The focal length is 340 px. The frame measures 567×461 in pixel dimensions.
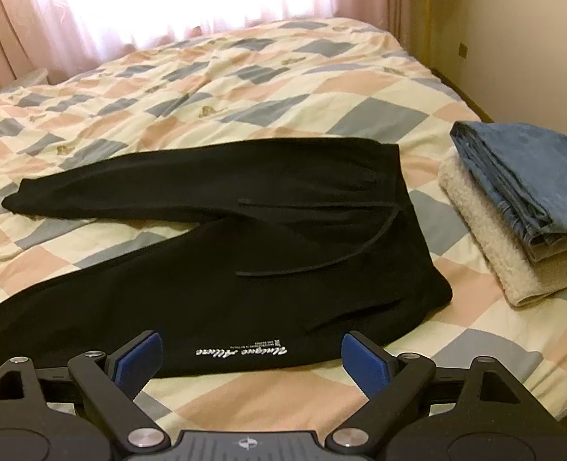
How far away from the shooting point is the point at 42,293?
457 mm

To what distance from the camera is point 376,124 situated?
686mm

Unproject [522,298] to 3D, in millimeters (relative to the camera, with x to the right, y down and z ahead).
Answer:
(336, 85, 396)

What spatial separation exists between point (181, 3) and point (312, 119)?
1.459m

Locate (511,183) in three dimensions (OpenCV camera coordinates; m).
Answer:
(0.312, -0.070, 0.397)

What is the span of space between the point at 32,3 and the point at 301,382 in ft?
7.344

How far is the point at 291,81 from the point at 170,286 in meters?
0.636

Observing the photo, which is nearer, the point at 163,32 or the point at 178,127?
the point at 178,127

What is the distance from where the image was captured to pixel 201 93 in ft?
2.866

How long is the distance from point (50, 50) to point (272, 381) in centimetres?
217.1

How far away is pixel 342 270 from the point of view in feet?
1.499

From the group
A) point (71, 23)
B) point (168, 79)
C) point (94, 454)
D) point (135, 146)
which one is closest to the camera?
point (94, 454)

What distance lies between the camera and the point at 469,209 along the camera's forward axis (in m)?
0.507

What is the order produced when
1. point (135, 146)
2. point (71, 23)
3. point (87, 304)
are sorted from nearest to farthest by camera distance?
1. point (87, 304)
2. point (135, 146)
3. point (71, 23)

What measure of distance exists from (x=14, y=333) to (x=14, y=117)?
0.973 m

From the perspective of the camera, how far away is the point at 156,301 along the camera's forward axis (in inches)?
17.66

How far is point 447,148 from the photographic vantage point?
0.654m

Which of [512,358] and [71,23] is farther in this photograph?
[71,23]

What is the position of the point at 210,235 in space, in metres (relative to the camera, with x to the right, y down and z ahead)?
(-0.107, 0.007, 0.502)

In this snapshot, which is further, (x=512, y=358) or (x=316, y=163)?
(x=316, y=163)

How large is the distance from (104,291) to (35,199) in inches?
15.61

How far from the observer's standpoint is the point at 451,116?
695mm

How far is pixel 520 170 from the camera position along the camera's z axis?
0.400 m
